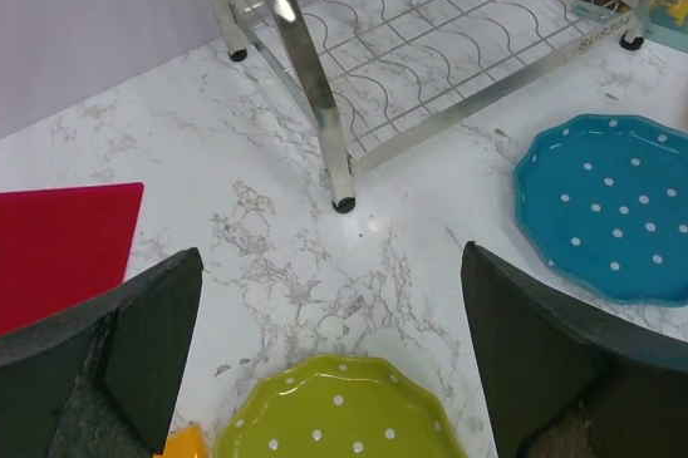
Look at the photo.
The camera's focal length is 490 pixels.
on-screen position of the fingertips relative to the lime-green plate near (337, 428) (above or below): above
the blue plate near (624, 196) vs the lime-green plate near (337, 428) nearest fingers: the lime-green plate
